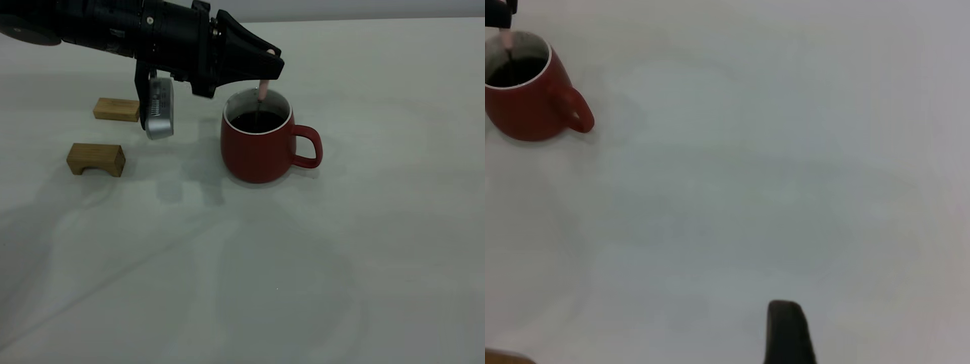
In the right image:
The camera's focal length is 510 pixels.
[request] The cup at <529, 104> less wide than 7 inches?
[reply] Yes
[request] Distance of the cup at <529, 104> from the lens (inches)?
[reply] 20.7 inches
